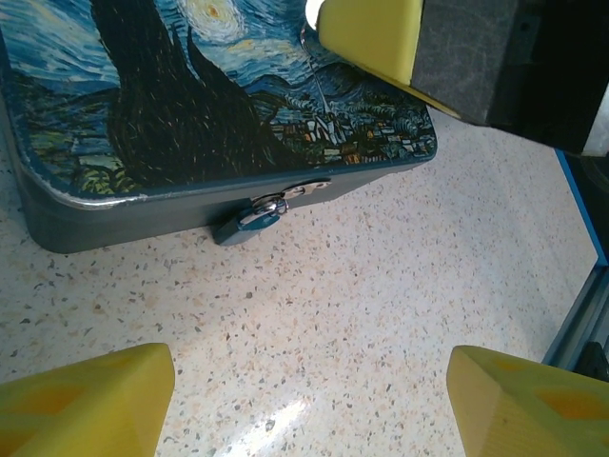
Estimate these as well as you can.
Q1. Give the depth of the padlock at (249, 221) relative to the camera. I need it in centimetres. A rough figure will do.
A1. Around 16 centimetres

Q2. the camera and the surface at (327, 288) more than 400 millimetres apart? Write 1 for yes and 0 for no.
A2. 0

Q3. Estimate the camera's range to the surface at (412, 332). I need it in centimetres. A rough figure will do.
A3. Around 25 centimetres

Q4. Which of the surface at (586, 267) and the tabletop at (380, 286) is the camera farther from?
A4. The surface at (586, 267)

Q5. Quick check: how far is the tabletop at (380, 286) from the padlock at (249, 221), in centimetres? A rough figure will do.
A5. Around 12 centimetres

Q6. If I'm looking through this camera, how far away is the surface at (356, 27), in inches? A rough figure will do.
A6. Around 5 inches

